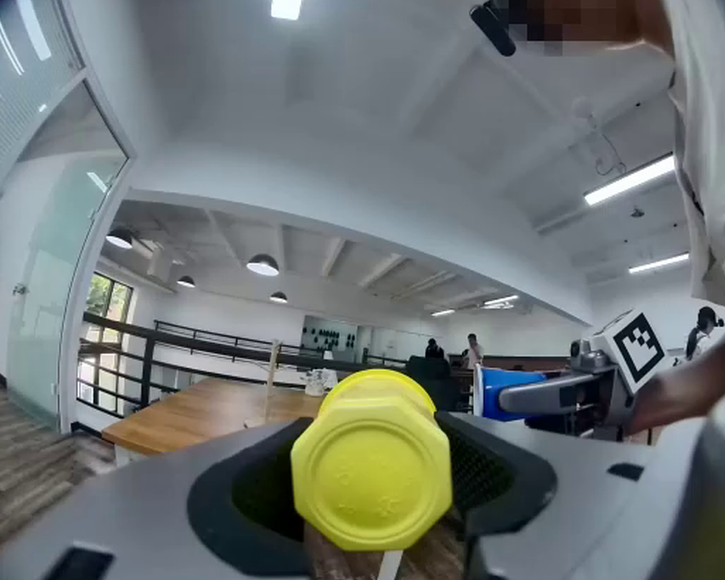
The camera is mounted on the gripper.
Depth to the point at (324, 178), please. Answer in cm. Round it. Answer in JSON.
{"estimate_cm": 200}
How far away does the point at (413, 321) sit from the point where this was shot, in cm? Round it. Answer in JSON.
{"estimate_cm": 787}
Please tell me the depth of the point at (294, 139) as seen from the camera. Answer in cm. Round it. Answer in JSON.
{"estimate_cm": 203}
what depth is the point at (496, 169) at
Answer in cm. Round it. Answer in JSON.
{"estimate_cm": 249}
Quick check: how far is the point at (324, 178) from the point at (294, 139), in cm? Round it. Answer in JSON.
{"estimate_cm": 64}
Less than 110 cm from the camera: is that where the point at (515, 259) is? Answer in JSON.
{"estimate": false}
